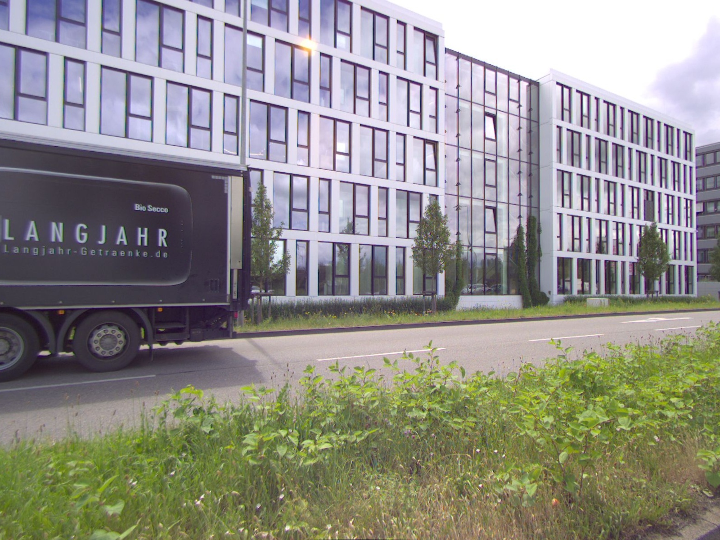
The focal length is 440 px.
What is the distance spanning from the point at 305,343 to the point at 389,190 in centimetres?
1968

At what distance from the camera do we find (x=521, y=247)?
118 ft

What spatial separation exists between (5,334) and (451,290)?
87.4ft

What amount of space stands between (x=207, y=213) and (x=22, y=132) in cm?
271

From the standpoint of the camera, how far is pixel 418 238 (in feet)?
79.1

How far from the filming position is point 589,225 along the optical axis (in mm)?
38940

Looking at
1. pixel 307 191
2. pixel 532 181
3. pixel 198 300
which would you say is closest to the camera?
pixel 198 300

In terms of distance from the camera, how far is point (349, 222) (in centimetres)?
3164

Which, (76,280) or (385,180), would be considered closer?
(76,280)

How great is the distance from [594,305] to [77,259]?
19.0 metres

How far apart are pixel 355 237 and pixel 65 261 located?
20.4 meters

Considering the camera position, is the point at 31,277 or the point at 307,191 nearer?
the point at 31,277

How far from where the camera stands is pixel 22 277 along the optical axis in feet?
20.9

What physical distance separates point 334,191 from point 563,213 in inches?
852

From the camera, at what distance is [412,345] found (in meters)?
9.37

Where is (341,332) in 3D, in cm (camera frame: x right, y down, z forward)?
(-47, 156, 1145)

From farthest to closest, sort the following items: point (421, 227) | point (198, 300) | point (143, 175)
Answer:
1. point (421, 227)
2. point (198, 300)
3. point (143, 175)

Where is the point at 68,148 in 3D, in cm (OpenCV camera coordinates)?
(-437, -175, 669)

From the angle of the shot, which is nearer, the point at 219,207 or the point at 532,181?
the point at 219,207

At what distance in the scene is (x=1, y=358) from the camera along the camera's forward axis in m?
7.82

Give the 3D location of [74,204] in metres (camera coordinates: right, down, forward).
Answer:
(-4.30, -0.94, 6.73)

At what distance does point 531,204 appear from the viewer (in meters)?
37.7

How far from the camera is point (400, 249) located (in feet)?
94.9
